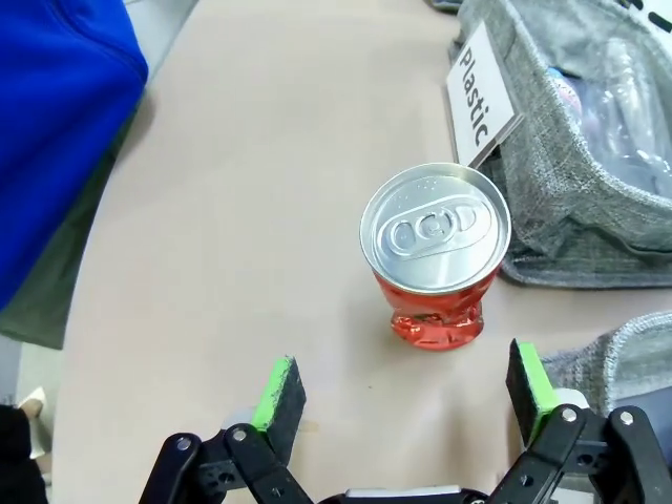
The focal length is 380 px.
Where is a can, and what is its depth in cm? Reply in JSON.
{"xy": [435, 228], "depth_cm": 12.5}
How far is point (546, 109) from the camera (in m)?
0.17
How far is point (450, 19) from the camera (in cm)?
37.8
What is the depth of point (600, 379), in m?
0.13
